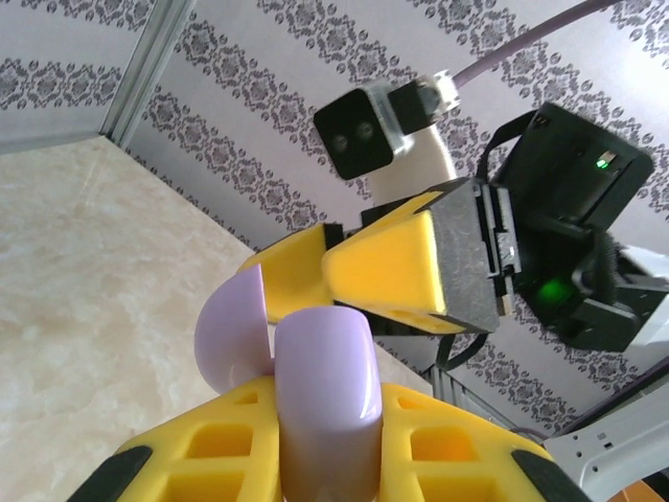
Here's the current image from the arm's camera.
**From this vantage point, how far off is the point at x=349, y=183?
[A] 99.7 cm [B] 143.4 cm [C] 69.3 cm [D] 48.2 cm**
C

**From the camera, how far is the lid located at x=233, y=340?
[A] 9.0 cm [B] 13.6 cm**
A

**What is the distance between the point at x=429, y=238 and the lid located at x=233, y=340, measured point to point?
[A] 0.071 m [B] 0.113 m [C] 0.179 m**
A

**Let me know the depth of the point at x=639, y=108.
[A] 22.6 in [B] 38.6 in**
A

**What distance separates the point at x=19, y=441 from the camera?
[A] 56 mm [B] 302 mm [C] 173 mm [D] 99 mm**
B

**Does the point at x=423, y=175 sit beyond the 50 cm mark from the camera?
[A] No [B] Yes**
A

